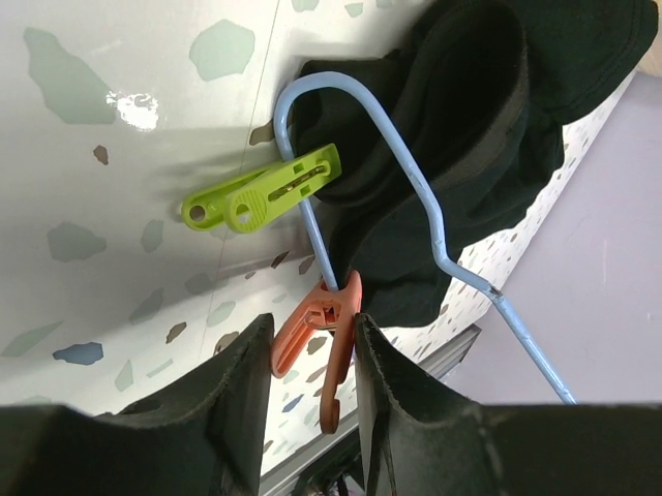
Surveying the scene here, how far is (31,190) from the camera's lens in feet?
0.30

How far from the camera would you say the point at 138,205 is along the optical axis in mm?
113

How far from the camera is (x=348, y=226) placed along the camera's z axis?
0.17 meters

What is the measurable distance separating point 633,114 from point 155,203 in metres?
0.57

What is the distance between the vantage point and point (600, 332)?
54.8 cm

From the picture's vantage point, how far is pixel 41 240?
10.0cm

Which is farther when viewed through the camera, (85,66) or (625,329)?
(625,329)

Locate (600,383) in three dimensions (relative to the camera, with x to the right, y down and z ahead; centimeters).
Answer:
(36.8, 18.6, 55.8)

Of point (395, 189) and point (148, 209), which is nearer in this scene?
point (148, 209)

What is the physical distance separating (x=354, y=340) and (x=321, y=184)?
54 millimetres

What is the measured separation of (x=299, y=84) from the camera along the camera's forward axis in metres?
0.12

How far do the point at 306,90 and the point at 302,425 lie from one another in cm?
26.8

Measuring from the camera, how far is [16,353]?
0.11 meters

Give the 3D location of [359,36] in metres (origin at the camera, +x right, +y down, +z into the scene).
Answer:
(0.007, -0.073, 0.136)

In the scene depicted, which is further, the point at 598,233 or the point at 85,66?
the point at 598,233

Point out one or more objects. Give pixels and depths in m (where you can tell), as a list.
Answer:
- orange clip (341, 310): 0.148 m
- black underwear (465, 134): 0.140 m
- blue wire hanger (414, 176)
- green clip (264, 191): 0.118 m

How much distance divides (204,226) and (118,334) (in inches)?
1.88

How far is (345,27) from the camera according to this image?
130 mm
